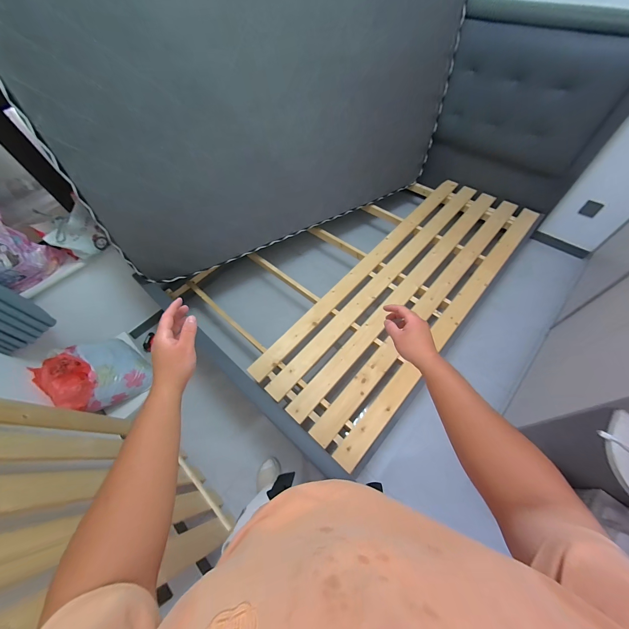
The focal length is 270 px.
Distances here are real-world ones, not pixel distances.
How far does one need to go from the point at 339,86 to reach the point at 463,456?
5.422 ft

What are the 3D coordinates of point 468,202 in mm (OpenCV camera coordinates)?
(1055, -771, 1826)

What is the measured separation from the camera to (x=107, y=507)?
27.9cm

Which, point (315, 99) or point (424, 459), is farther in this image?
point (315, 99)

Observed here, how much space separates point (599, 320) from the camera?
1.195 m

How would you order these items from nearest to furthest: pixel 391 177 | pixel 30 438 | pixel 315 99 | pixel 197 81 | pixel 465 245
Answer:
pixel 30 438 < pixel 197 81 < pixel 315 99 < pixel 465 245 < pixel 391 177

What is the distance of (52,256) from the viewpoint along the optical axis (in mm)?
1139

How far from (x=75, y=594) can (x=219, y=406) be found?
54.35 inches

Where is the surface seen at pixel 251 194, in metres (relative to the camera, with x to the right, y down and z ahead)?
(-0.327, -0.621, 1.371)

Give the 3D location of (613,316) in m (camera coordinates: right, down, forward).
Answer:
(1.279, 0.009, 1.137)

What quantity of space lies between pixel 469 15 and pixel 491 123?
0.515 m

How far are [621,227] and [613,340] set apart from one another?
34.72 inches

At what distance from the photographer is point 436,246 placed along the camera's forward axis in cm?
164.4

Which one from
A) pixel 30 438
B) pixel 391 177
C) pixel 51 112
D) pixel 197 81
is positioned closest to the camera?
pixel 30 438

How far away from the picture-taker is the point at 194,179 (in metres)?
1.198

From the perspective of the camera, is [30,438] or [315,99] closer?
[30,438]

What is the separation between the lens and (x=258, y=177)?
1.344 meters

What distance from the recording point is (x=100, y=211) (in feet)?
3.403

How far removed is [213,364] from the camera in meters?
1.511

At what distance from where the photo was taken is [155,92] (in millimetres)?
941

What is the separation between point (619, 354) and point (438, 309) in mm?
698

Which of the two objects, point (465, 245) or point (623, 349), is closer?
point (623, 349)

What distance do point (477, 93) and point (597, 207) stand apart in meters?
0.974
